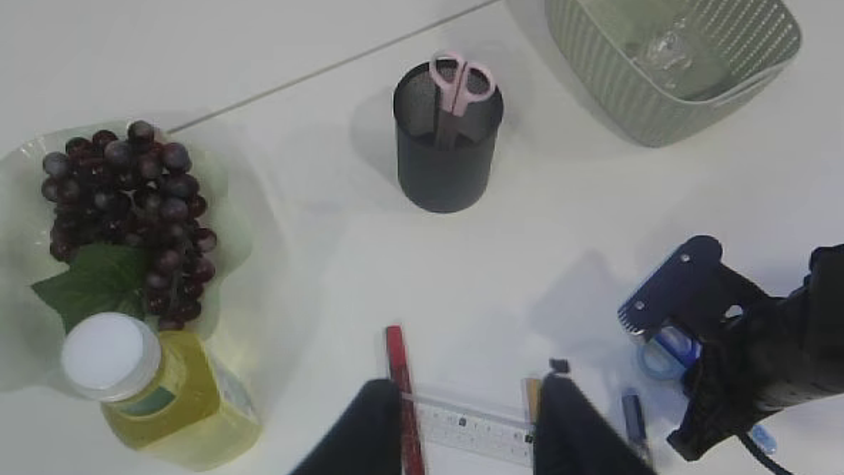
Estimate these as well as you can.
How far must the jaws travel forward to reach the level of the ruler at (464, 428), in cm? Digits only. 34.0
